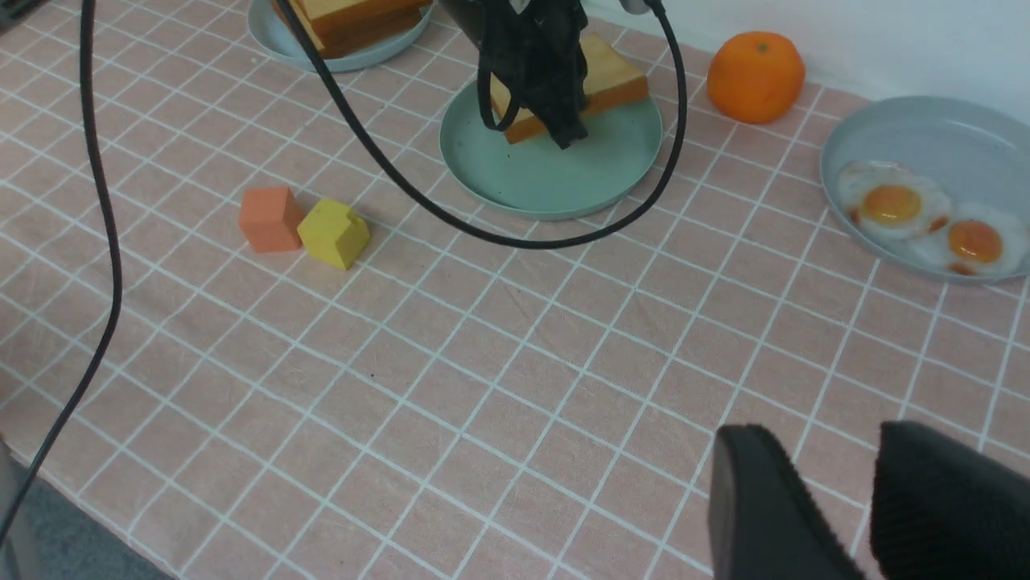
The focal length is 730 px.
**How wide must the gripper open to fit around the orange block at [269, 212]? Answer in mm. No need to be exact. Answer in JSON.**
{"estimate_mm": 48}

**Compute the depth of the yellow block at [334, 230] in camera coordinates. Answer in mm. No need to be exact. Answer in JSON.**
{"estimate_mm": 542}

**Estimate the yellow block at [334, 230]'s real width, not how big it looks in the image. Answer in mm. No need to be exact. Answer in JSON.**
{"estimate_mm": 48}

